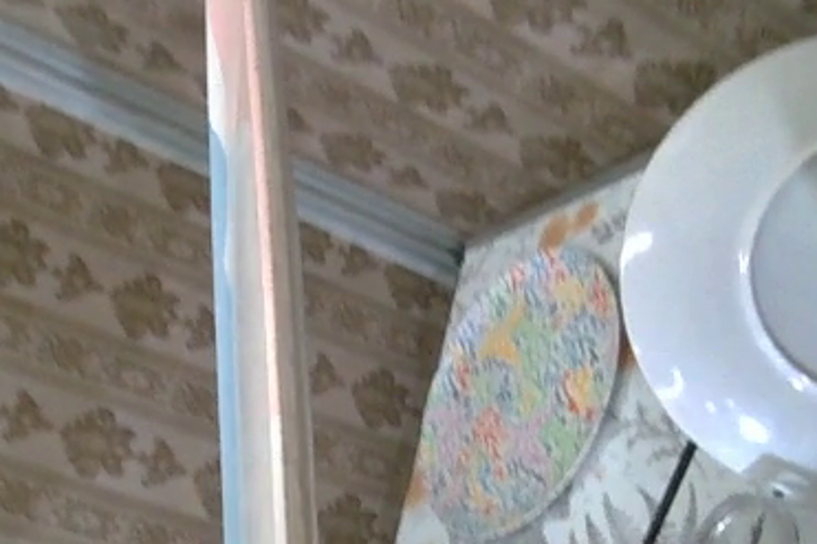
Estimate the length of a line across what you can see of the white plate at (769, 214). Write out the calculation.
True size ≈ 18.0 cm
Edges: (743, 471), (802, 43)
Apparent size = √((802 − 743)² + (471 − 43)²) = 432 px
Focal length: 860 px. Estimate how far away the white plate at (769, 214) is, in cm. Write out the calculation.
Distance from the camera = focal length × true size ÷ apparent size = 860 × 18.0 ÷ 432 = 35.8 cm
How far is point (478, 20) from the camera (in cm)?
63.5
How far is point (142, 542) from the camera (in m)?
0.815
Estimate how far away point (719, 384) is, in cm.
35.9
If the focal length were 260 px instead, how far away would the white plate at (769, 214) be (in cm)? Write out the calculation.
Distance from the camera = focal length × true size ÷ apparent size = 260 × 18.0 ÷ 432 = 10.8 cm
